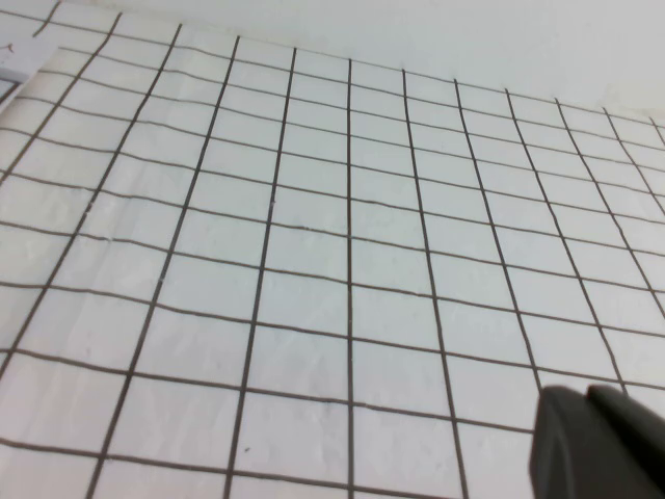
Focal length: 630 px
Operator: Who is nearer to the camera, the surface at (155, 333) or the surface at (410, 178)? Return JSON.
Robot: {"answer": "surface at (155, 333)"}
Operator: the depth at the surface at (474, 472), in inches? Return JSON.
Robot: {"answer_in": 11.0}
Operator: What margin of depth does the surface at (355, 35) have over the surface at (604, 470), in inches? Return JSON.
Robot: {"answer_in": 18.2}
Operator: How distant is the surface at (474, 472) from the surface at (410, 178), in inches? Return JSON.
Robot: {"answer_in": 8.9}
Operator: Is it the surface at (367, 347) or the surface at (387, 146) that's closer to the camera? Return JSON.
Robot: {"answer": "surface at (367, 347)"}
